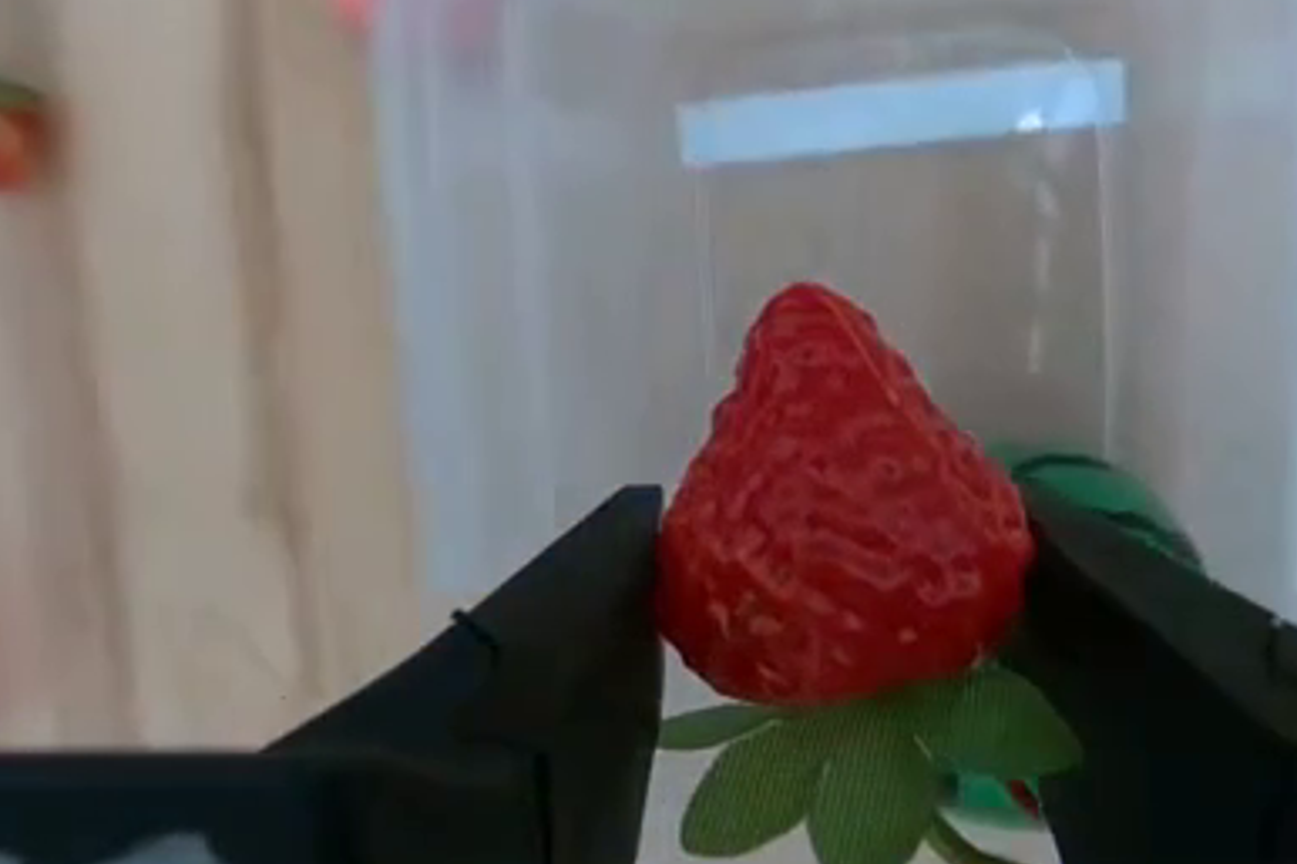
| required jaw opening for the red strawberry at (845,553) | 1.1 inches. |
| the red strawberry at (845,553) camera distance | 3.3 inches. |
